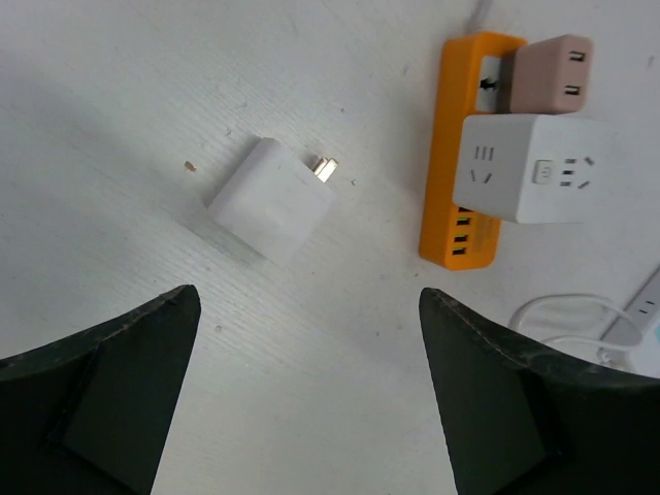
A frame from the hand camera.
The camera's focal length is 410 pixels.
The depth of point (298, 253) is 27.5 cm.
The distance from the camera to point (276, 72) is 23.8 cm.
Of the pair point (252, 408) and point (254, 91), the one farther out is point (252, 408).
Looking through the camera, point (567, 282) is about 39.9 cm away.
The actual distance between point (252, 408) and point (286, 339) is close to 5.8 cm.
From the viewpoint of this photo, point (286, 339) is 29.1 cm away.
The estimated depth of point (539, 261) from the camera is 37.4 cm.
